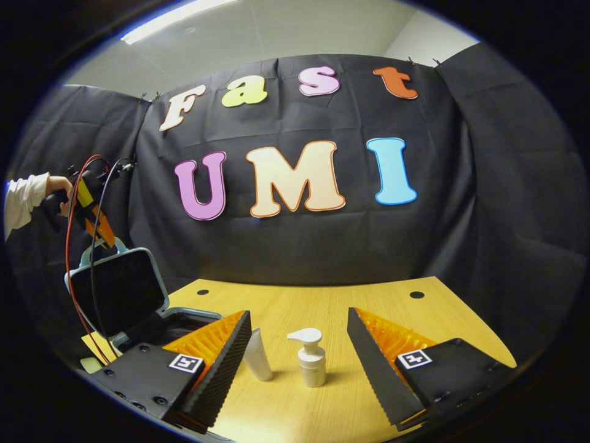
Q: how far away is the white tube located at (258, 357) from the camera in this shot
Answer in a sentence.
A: The white tube located at (258, 357) appears at a camera distance of 0.262 m.
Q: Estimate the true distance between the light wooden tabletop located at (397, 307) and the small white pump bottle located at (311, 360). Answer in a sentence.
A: A straight line from the light wooden tabletop located at (397, 307) to the small white pump bottle located at (311, 360) would be 0.412 m long.
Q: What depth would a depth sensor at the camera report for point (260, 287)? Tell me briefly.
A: The distance between the lens and point (260, 287) is 0.804 m.
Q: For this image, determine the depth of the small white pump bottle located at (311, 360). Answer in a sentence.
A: The camera sees the small white pump bottle located at (311, 360) at a depth of 0.234 m.
